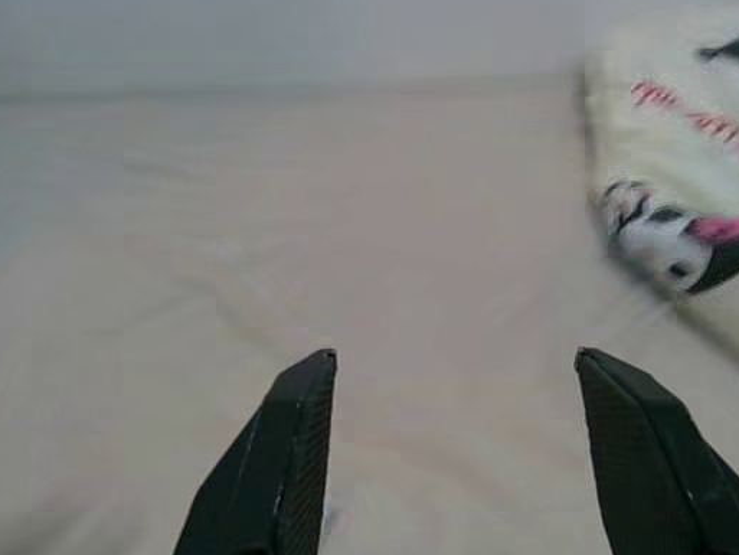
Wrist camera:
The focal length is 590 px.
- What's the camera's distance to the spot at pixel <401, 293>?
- 54.4 centimetres
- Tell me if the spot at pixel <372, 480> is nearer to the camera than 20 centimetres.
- no
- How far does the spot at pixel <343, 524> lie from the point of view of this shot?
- 38.8 centimetres
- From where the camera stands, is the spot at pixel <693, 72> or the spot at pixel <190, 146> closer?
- the spot at pixel <693, 72>
